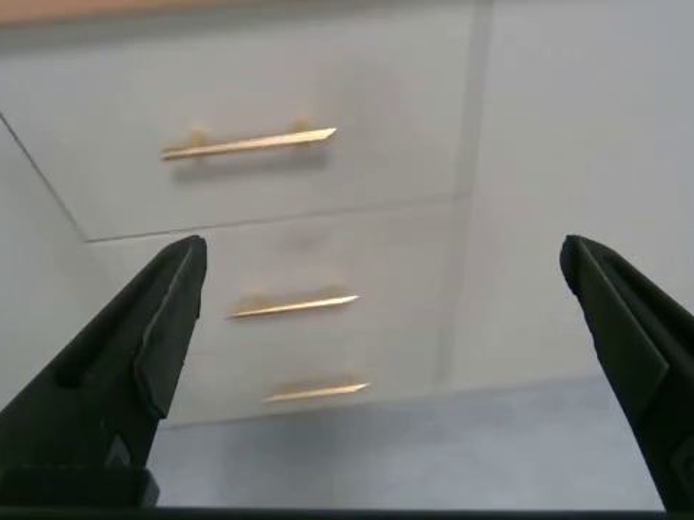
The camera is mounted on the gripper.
Question: Estimate the distance from the camera to the drawers at (311, 260). Use centimetres. Leave out the unit.
Answer: 53.6

Question: Answer this for the image: the spot at (35, 200) closer to the camera than the spot at (658, 197)?
Answer: yes

Question: When you look at this picture and think about how far things are from the camera, which would you say is nearer, the spot at (103, 175) or the spot at (347, 397)?
Answer: spot at (103, 175)

Question: At what distance from the camera does the spot at (448, 416) appear (centimetres)? Leave out the unit.
Answer: 89.3

